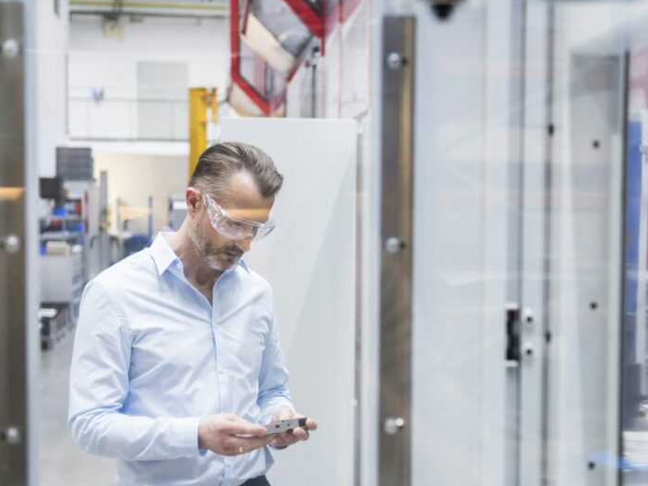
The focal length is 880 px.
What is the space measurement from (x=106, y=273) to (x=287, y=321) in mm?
507

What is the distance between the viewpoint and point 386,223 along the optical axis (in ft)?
7.74

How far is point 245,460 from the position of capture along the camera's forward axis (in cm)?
221

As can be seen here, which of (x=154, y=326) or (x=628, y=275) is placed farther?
(x=628, y=275)

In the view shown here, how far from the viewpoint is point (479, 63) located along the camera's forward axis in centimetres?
239

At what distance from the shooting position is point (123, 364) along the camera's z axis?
205 centimetres

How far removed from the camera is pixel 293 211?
2346 millimetres

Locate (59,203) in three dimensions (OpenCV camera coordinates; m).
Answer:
(-0.65, -0.10, 2.22)

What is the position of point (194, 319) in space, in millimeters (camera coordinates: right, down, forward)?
(-313, 184, 2138)

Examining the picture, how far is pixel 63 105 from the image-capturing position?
89.0 inches

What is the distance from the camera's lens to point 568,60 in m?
2.45

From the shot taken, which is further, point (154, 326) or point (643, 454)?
point (643, 454)

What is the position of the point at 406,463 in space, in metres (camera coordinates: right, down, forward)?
(0.22, 0.60, 2.38)

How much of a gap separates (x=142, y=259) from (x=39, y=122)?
0.46 metres

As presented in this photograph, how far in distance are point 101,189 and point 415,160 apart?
818mm

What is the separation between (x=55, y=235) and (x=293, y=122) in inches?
26.4

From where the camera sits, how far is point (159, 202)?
2.20 m

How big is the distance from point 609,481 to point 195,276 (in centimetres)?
132

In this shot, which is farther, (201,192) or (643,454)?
(643,454)

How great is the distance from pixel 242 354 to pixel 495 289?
729mm

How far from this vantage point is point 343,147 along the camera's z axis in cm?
238
